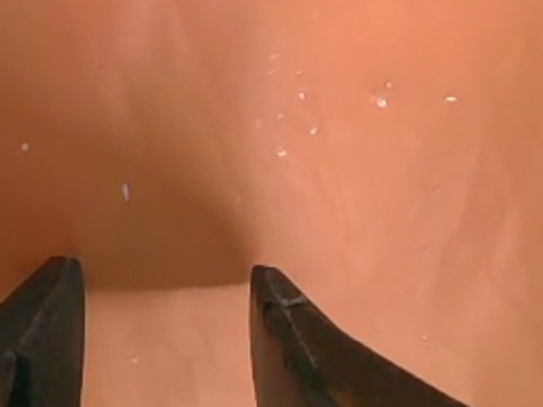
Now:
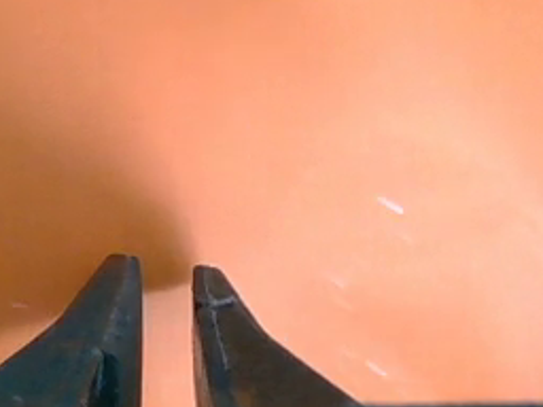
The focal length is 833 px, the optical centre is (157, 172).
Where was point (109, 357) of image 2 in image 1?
on the gripper
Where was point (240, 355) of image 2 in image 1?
on the gripper
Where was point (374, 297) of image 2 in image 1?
out of view
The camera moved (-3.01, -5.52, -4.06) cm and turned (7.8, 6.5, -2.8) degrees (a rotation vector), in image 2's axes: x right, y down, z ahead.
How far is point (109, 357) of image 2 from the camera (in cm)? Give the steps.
Match in image 1: it moves with the camera, so can't triangulate
Depth by eye ≈ 10.1 cm
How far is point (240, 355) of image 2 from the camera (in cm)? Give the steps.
Match in image 1: it moves with the camera, so can't triangulate
Depth by eye ≈ 9.9 cm
